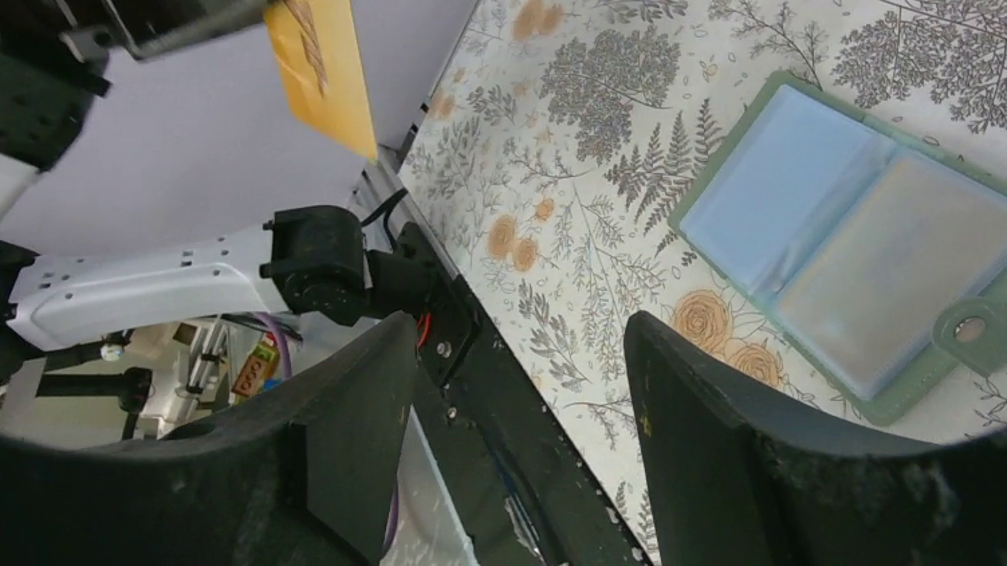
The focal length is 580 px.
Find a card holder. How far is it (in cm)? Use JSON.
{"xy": [882, 247], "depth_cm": 24.6}
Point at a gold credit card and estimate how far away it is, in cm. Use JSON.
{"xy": [310, 23], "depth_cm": 18.3}
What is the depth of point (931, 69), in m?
0.258
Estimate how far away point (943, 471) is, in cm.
4.1
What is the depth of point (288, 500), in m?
0.070
